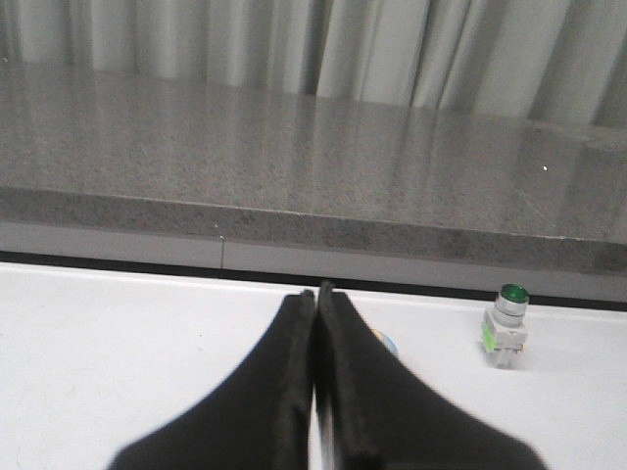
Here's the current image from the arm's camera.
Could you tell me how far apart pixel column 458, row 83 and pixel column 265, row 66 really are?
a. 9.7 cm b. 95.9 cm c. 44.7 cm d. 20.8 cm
c
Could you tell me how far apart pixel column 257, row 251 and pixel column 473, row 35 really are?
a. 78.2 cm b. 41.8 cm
a
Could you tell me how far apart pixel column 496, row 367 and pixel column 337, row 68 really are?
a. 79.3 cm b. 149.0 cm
a
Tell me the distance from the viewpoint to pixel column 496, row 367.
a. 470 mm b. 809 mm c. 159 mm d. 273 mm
a
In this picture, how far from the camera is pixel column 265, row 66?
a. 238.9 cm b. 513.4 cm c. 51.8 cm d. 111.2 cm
d
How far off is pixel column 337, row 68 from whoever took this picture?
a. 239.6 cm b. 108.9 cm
b
